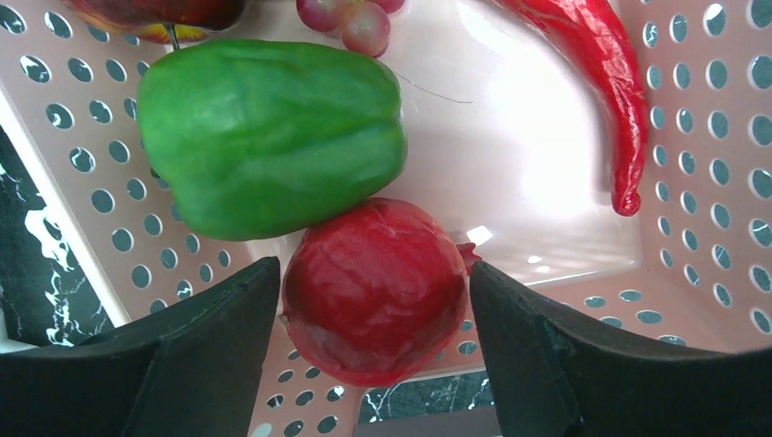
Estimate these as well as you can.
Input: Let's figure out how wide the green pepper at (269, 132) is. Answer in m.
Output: That'd be about 0.084 metres.
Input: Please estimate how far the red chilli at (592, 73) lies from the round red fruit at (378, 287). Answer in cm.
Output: Somewhere around 11.5 centimetres.
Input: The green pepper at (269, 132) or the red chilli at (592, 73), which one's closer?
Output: Closer: the green pepper
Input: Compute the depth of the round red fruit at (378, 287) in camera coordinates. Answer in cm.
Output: 12.0 centimetres, roughly.
